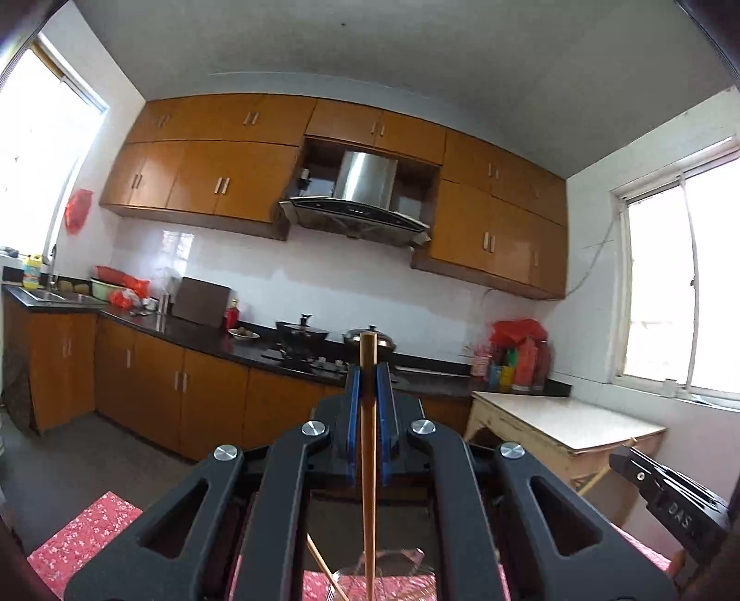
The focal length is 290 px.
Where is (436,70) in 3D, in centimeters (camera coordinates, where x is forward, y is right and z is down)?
(130.4, 41.3, -142.3)

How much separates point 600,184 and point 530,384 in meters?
1.460

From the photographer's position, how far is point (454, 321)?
1923 millimetres

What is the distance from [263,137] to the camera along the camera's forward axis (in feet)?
4.811

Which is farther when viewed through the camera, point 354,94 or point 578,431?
point 354,94

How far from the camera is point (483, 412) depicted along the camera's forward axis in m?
1.179

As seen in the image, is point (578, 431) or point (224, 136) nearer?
point (578, 431)

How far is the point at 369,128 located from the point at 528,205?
1.170 m

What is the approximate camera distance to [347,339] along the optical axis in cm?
151.4

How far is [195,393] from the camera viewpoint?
3.868 ft

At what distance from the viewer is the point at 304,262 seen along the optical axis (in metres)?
1.822

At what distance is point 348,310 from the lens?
183.7cm

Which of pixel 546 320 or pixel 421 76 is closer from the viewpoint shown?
pixel 421 76

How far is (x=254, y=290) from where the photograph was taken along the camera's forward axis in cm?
177.2

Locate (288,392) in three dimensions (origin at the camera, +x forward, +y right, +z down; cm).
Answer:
(123.9, -37.5, 42.6)

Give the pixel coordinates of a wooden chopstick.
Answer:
(369,444)

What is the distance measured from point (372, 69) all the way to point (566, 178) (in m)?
1.679

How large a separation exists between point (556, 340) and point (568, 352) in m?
0.161
